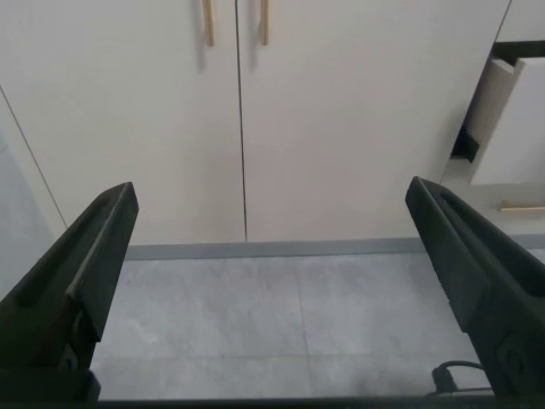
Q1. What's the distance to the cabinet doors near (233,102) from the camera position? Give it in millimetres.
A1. 660 mm.

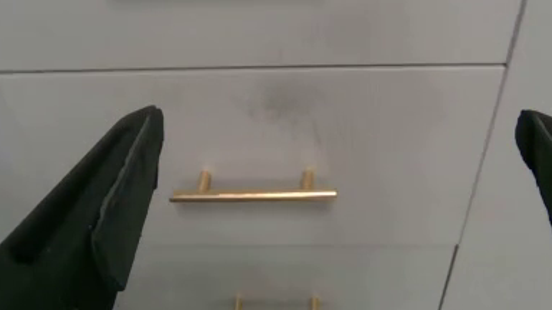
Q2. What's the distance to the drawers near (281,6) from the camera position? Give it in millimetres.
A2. 314 mm.

